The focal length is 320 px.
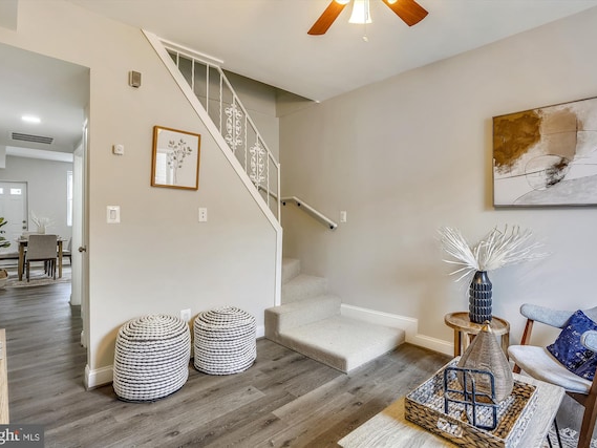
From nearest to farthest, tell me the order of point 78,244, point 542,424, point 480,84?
point 542,424
point 480,84
point 78,244

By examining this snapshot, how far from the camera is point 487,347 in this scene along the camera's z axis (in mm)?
1275

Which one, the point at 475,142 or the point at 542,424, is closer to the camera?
the point at 542,424

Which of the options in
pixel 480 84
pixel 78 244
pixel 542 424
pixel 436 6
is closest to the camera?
pixel 542 424

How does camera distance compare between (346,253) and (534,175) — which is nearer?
(534,175)

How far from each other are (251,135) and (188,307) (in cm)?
237

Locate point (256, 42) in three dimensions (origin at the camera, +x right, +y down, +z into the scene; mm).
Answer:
(-335, -1462, 2610)

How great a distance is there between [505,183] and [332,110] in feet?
6.71

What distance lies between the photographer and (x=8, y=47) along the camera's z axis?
2051 millimetres

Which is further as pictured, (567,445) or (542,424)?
(567,445)

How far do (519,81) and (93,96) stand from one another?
3111 mm

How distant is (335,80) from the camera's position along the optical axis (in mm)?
3280

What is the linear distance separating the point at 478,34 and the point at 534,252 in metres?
1.69

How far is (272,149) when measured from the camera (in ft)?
14.6

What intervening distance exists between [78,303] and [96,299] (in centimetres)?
267

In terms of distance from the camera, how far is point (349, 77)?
3.20 m

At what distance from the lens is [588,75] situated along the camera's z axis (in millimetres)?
2117

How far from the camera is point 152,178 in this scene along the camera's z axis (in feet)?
8.31

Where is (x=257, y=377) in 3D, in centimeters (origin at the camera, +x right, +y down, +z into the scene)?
(-31, 117, 248)

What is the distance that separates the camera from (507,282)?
248cm

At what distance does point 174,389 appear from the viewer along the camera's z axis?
2.25 m

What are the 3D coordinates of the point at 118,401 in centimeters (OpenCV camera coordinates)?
(-119, 117, 216)

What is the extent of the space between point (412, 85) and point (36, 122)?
4.03 meters
